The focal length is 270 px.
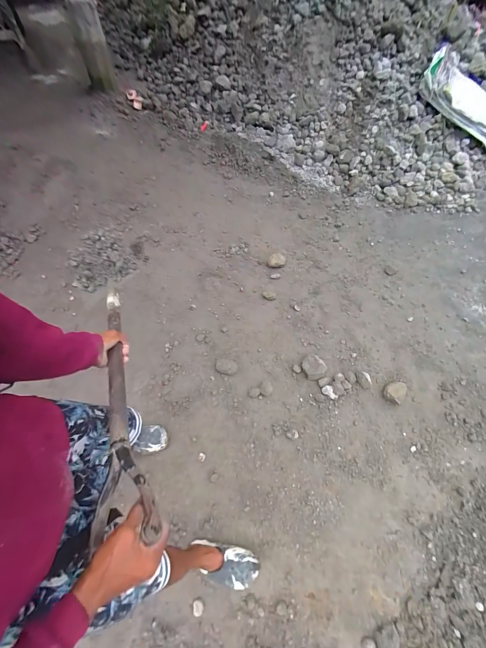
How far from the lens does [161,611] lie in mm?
952

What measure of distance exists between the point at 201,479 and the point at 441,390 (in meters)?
1.250

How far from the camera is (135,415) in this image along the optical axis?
30.91 inches

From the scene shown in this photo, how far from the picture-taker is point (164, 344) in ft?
4.664

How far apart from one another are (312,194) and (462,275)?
3.958 ft

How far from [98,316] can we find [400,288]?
6.036 ft

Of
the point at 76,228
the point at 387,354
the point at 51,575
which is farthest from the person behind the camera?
the point at 76,228

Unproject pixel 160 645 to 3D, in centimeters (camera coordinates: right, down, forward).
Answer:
(-27.3, 106.2, 90.0)

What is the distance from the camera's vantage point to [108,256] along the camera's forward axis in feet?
2.896

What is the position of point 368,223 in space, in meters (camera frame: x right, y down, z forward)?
(0.945, -0.757, 2.048)

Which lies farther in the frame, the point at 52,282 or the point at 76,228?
the point at 76,228

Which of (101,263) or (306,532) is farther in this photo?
(306,532)

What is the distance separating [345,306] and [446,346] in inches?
23.11

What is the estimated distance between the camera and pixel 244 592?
997 mm

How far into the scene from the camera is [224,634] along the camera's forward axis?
3.073 feet

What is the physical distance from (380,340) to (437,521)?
82.2cm

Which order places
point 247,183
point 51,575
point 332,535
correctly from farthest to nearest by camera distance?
point 247,183
point 332,535
point 51,575

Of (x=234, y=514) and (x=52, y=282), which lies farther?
(x=52, y=282)

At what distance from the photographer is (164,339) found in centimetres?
143.5

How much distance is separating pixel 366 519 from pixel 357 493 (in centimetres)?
8.9

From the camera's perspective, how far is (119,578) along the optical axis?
1.124 feet

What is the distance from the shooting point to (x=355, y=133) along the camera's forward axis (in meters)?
2.311

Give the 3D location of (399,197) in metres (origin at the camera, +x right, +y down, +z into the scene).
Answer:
(1.280, -1.036, 2.228)
